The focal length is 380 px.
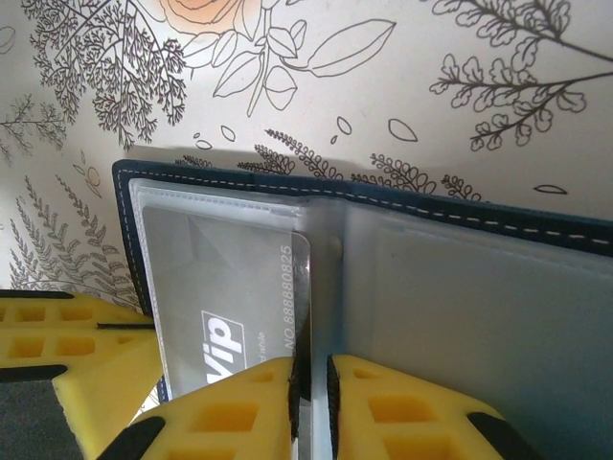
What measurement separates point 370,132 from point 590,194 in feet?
0.137

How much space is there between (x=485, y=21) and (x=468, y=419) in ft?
0.221

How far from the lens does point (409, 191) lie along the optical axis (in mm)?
79

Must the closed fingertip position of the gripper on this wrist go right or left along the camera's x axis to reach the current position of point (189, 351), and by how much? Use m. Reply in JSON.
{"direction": "left", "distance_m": 0.038}

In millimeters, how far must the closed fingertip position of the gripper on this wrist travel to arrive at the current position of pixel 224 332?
27

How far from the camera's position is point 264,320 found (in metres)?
0.093

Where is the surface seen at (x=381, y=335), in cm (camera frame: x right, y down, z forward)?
(1.7, 2.4, 8.6)

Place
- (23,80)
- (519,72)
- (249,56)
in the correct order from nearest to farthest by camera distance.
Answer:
(519,72), (249,56), (23,80)

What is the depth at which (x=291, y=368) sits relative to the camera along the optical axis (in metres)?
0.081

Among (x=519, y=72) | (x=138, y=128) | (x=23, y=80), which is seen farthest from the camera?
(x=23, y=80)

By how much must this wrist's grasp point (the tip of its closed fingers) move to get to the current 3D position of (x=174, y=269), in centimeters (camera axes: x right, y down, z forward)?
(-3.9, -2.4, 1.3)

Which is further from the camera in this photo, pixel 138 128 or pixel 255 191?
pixel 138 128

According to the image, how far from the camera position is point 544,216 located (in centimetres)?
6.6

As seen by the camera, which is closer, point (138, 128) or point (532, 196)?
point (532, 196)

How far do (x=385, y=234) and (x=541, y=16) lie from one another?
46 millimetres

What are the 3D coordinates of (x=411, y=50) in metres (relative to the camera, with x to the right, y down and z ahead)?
(0.020, -0.035, 0.072)

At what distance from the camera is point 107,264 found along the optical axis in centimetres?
15.3

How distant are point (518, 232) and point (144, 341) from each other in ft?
0.382

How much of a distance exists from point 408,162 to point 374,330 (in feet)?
0.126

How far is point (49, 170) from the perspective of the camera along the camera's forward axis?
0.157 meters

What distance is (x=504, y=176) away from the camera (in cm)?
6.9

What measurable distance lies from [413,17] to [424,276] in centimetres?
5.0

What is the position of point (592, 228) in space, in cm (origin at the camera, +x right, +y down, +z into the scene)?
(4.8, 0.0, 6.2)

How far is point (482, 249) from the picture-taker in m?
0.069

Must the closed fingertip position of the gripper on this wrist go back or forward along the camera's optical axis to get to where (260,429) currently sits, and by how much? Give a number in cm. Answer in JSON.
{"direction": "back", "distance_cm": 3.4}

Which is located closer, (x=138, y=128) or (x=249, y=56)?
(x=249, y=56)

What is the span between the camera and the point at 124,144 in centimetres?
12.6
